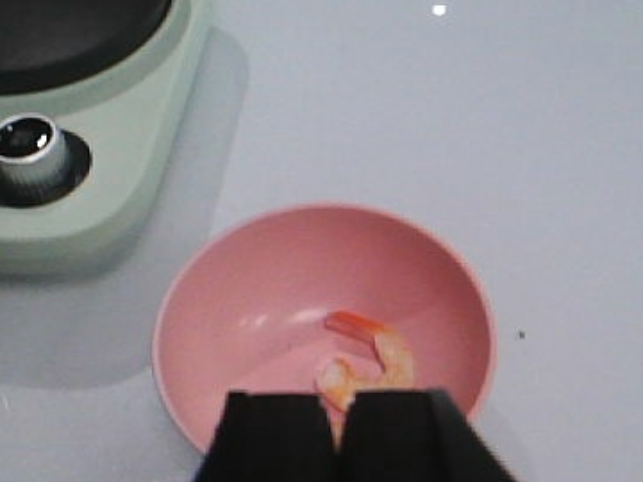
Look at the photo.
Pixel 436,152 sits 0.484 meters from the camera.
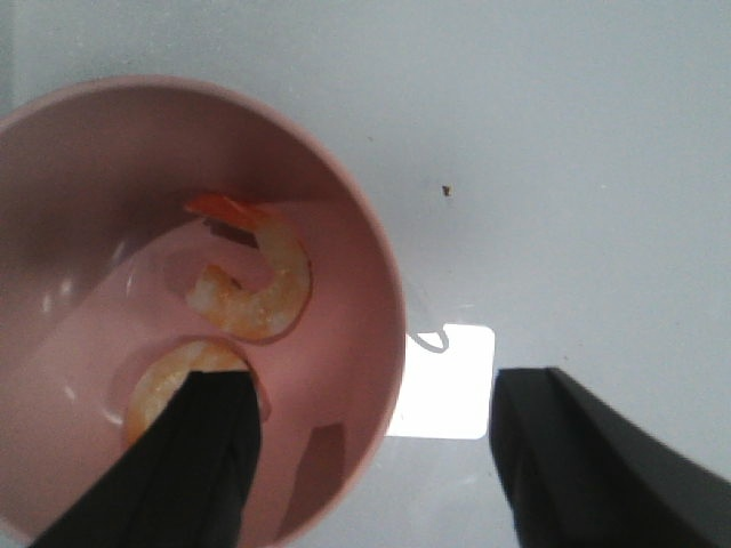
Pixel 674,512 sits 0.066 meters from the camera.
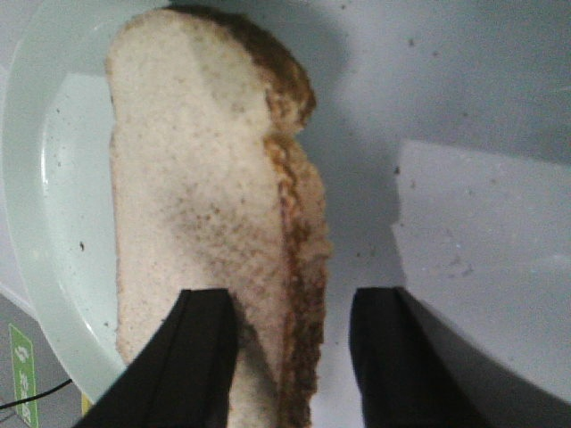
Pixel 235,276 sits 0.110 meters from the camera.
